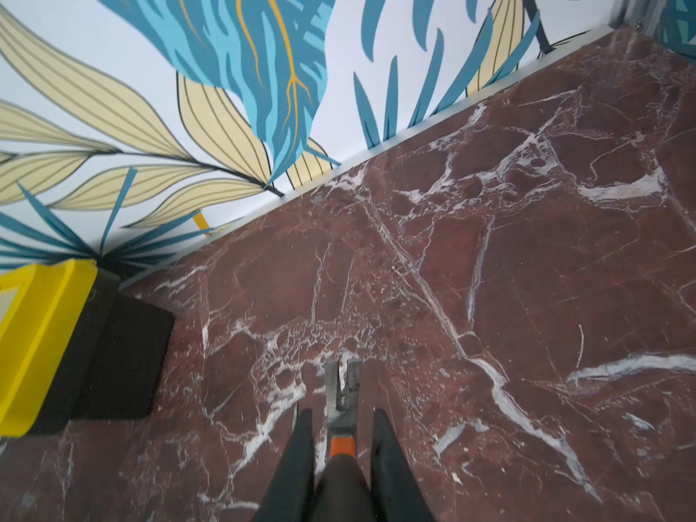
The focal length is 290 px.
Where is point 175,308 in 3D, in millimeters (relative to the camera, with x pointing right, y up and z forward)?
(-278, -71, 466)

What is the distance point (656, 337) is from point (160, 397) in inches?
21.33

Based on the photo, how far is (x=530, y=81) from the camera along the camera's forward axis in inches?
14.95

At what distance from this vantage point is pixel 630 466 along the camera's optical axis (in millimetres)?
212

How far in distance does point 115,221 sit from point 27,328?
23.0 centimetres

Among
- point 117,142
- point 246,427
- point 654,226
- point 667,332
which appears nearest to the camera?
point 667,332

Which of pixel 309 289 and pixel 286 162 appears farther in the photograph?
pixel 286 162

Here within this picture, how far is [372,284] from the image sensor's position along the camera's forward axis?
1.140 feet

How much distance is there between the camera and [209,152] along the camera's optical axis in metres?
0.421

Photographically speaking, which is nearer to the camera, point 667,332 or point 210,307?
point 667,332

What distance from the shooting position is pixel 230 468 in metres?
0.322

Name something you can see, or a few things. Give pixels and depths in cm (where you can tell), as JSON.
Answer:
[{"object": "hammer", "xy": [338, 393]}, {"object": "yellow toolbox", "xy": [7, 344], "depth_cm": 27.9}]

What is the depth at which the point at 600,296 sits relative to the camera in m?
0.258

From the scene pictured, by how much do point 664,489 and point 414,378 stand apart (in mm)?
172

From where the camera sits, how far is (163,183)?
0.443 m

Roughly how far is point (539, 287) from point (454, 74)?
0.972ft

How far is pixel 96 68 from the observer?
316 millimetres

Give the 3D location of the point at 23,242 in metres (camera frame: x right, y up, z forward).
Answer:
(-0.538, 0.028, 0.470)
